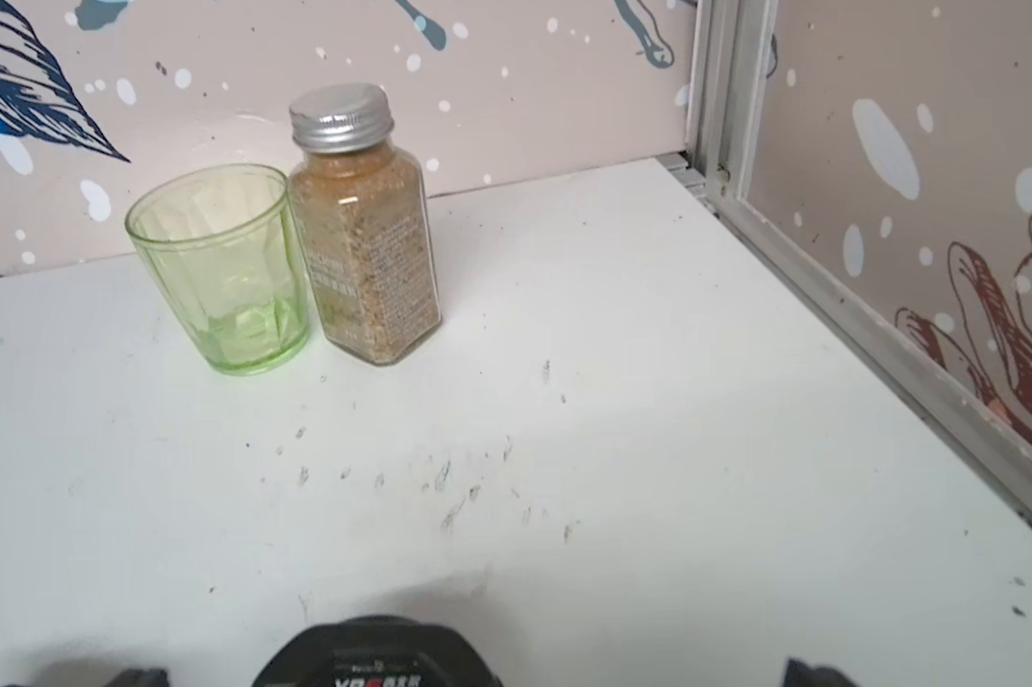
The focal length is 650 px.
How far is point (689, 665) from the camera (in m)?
0.200
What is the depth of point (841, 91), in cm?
39.3
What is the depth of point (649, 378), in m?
0.298
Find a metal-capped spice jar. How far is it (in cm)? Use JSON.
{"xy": [356, 183], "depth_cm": 27.2}
